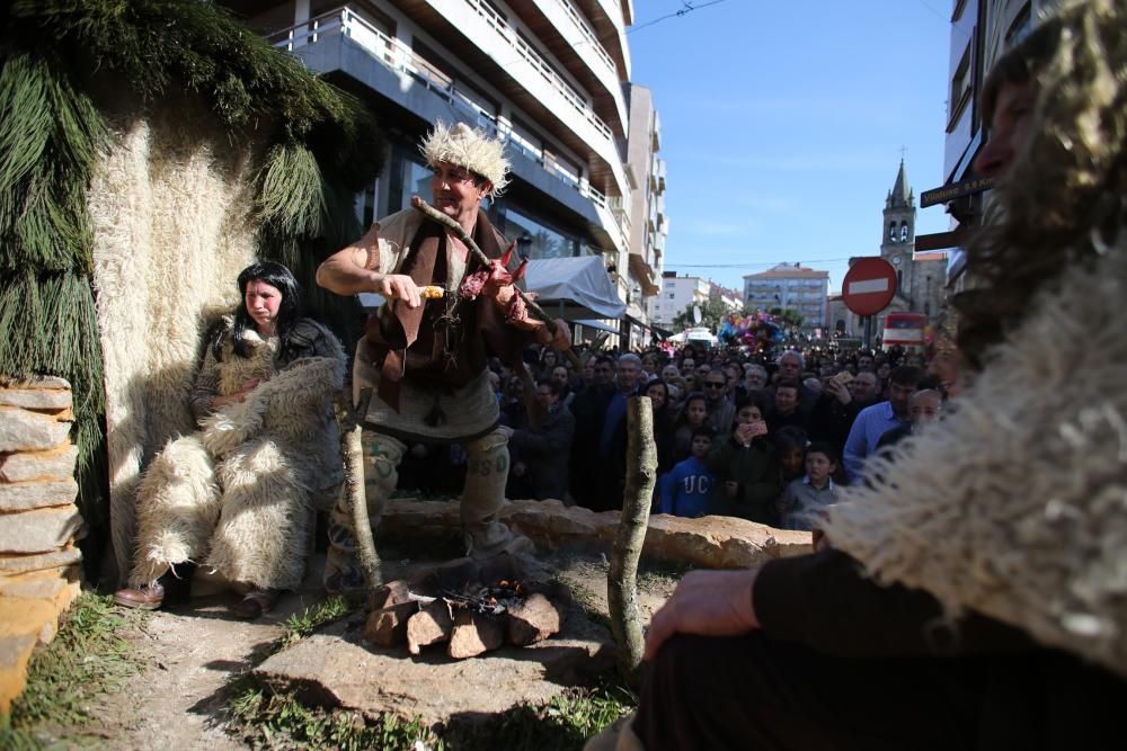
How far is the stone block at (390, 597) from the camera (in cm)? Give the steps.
Edges: (369, 599), (409, 590)
Actual span ≈ 14.7 cm
Span in the image = √((409 − 369)² + (599 − 590)²) = 41 px
Focal length ≈ 660 px
Depth = focal length × actual span ÷ span in the image = 660 × 14.7 ÷ 41 = 236.6 cm
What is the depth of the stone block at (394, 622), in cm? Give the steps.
Edges: (365, 639), (417, 603)
Actual span ≈ 22.0 cm
Span in the image = √((417 − 365)² + (639 − 603)²) = 63 px
Depth = focal length × actual span ÷ span in the image = 660 × 22.0 ÷ 63 = 230.5 cm
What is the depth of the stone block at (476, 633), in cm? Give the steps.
Edges: (449, 637), (504, 636)
Actual span ≈ 19.1 cm
Span in the image = √((504 − 449)² + (637 − 636)²) = 55 px
Depth = focal length × actual span ÷ span in the image = 660 × 19.1 ÷ 55 = 229.2 cm
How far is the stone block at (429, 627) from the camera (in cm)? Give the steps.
Edges: (446, 602), (410, 654)
Actual span ≈ 21.6 cm
Span in the image = √((446 − 410)² + (654 − 602)²) = 63 px
Depth = focal length × actual span ÷ span in the image = 660 × 21.6 ÷ 63 = 226.3 cm
